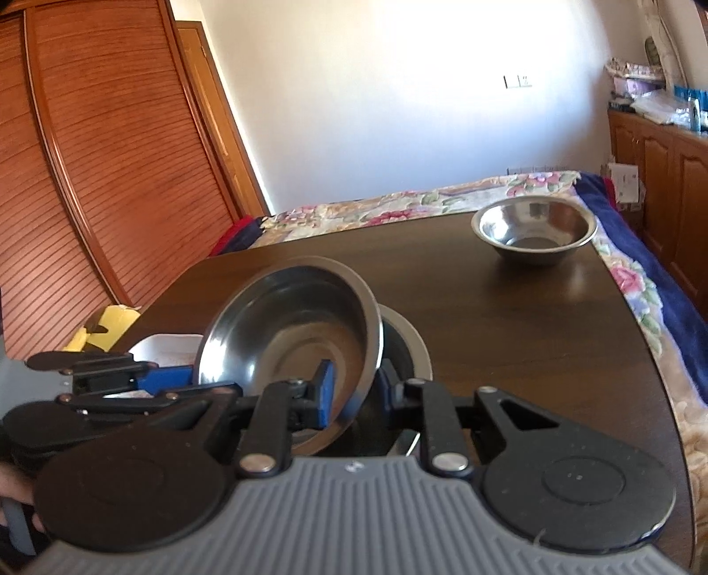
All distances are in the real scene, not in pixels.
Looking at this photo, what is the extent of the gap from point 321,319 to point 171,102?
1.357 meters

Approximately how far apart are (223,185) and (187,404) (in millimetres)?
1441

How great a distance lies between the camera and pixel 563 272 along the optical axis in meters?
0.262

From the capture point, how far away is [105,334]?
676 mm

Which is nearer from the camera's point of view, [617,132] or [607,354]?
[607,354]

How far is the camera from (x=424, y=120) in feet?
5.894

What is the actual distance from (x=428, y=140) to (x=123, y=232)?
173.9 cm

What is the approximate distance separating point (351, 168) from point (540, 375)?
213.1 centimetres

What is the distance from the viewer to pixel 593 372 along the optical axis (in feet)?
0.558

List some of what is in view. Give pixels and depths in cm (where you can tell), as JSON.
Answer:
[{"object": "flowered bed", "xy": [398, 208], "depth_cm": 127.2}, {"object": "medium steel bowl", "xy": [288, 336], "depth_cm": 19.1}, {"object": "white floral dish", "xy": [164, 347], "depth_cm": 32.0}, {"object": "slatted wooden door", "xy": [89, 155]}, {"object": "larger steel bowl", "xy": [412, 345]}, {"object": "small steel bowl", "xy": [531, 230], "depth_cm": 32.0}]

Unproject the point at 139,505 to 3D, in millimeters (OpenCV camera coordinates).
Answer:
(-39, 38, 38)

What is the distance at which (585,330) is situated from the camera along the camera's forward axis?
0.201 meters

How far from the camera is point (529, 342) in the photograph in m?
0.213

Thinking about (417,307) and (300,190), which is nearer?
(417,307)

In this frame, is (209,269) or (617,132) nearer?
(209,269)

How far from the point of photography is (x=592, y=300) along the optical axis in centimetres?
22.1

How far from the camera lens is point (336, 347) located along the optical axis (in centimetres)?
17.2

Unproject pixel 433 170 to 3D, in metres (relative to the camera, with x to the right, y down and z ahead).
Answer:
(0.480, -0.770, 1.970)
